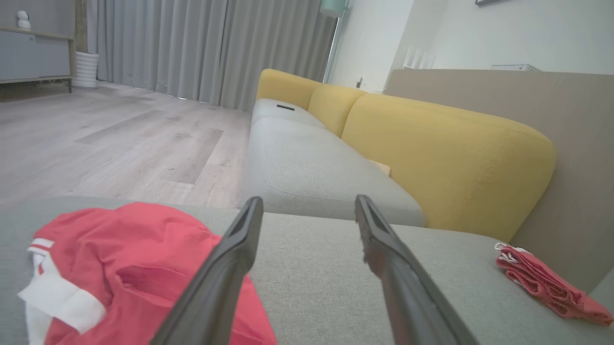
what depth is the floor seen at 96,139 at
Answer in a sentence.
Its depth is about 136.2 centimetres.

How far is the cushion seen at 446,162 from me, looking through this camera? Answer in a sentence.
It's roughly 79.1 centimetres from the lens.

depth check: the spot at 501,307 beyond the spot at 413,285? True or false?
True.

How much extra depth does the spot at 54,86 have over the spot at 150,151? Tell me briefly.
Roughly 73.8 centimetres.

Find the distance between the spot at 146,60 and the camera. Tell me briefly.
Approximately 299.0 centimetres.

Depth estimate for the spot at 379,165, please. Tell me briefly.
Approximately 112.9 centimetres.

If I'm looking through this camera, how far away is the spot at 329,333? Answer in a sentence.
I'd say 23.6 centimetres.

